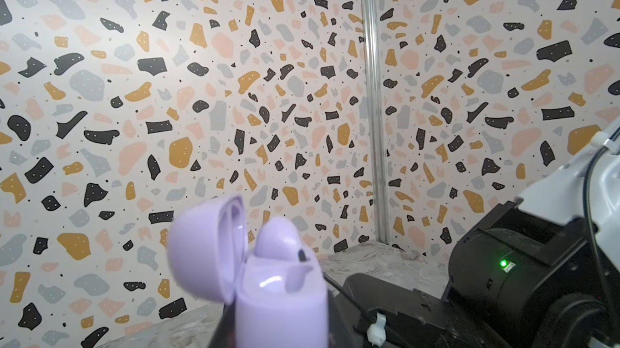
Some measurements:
<question>Give the depth of the lid relative to the camera. (Unit: centimetres) Leave out the unit.</question>
<answer>7.6</answer>
<question>Find the depth of the lavender plastic charging case. (Unit: centimetres) Leave out the unit.</question>
<answer>7.9</answer>
<question>I'm curious how wide the lid is. (Unit: centimetres) Leave out the unit.</question>
<answer>2.2</answer>
